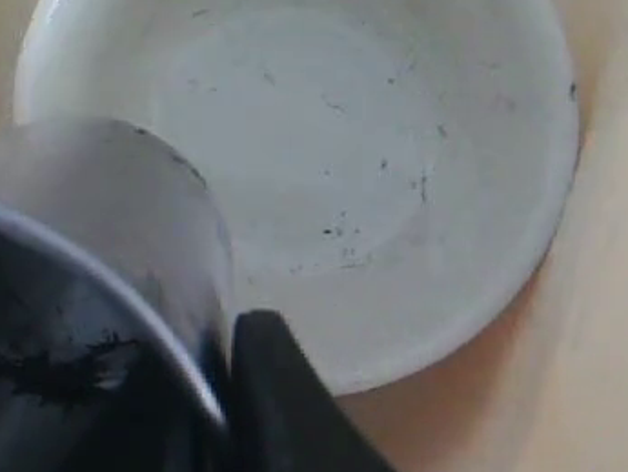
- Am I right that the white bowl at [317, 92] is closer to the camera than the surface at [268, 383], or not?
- no
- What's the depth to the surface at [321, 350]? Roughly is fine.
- approx. 22 centimetres
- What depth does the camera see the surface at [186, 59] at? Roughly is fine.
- approx. 26 centimetres
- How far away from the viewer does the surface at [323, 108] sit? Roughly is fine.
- approx. 26 centimetres
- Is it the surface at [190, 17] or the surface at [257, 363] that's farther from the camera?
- the surface at [190, 17]
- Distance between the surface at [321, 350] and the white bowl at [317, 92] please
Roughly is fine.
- approx. 8 centimetres
